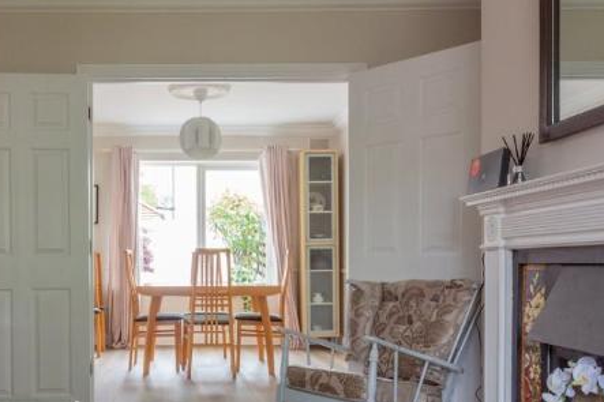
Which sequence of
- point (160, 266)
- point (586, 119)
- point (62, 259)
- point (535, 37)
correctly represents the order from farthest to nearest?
point (160, 266) → point (62, 259) → point (535, 37) → point (586, 119)

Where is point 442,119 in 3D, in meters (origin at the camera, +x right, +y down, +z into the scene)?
(0.70, -0.40, 4.12)

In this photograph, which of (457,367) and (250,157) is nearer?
(457,367)

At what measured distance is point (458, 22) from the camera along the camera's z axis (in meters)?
4.77

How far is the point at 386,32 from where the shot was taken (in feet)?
15.4

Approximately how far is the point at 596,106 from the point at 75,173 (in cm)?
277

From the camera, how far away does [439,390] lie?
3.44m

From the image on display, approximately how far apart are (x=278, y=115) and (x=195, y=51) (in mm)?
3730

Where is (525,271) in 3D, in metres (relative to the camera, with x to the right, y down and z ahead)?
(0.78, 0.26, 2.86)

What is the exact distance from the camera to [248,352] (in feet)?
25.1

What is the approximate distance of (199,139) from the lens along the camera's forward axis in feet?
22.0

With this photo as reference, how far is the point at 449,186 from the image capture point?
4075 mm

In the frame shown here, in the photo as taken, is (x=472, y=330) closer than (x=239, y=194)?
Yes

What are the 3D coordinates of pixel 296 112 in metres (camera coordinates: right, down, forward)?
(-0.09, -0.91, 8.15)

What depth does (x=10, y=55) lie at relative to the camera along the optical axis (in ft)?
14.4

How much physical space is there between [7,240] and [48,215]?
0.27m

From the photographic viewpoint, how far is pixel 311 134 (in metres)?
8.80

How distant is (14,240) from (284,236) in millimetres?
4601

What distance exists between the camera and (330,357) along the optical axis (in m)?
7.41

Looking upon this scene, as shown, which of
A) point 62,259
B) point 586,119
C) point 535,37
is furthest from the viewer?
point 62,259

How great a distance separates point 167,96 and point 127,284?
2.14 m

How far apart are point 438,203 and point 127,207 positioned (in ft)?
16.5

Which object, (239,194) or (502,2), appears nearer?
(502,2)
